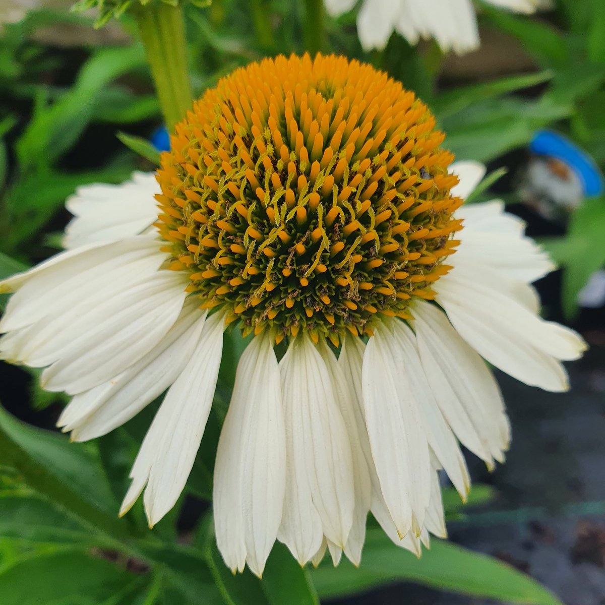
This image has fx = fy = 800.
### I'd like to know how much farther the green leaf at 73,108 is than the spiky disc floret at 307,196 from where the camera is. In meters, please.
~0.099 m

### Give the 3D distance separating the spiky disc floret at 307,196 and the green leaf at 73,108. In meters, please.
~0.119 m

### depth of the drooping white petal at 251,461
In meters, please.
~0.093 m

